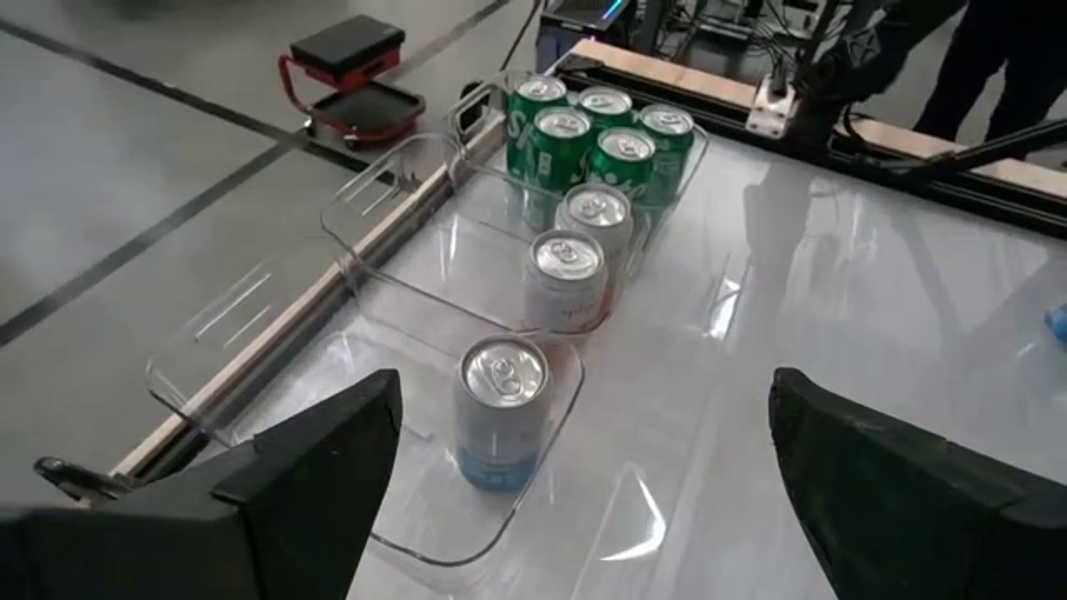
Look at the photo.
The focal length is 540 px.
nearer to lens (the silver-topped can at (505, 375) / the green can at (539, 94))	the silver-topped can
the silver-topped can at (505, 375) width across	2.2 inches
